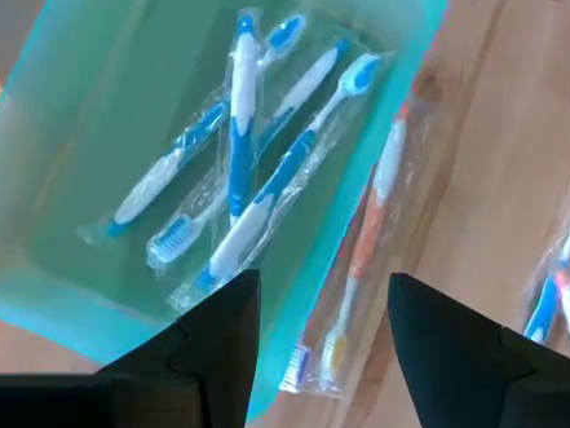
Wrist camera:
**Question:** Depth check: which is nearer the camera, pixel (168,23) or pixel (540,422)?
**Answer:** pixel (540,422)

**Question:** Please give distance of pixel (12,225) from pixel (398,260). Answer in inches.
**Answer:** 9.6

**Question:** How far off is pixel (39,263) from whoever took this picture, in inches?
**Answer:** 10.4

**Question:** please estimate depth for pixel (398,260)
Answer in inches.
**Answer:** 11.0

